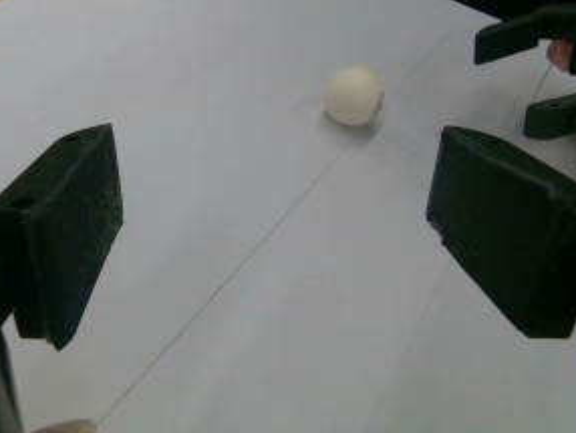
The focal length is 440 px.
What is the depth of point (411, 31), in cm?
41.8
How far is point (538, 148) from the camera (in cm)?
32.9
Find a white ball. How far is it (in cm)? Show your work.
Location: (355, 95)
Opposite edges: (354, 67), (354, 125)
Size in pixels = 125 - 67 = 58 px
Physical size: about 3.9 cm
Distance = focal length * physical size / size in pixels = 440 * 3.9 / 58 = 29.6 cm
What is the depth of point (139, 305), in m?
0.212
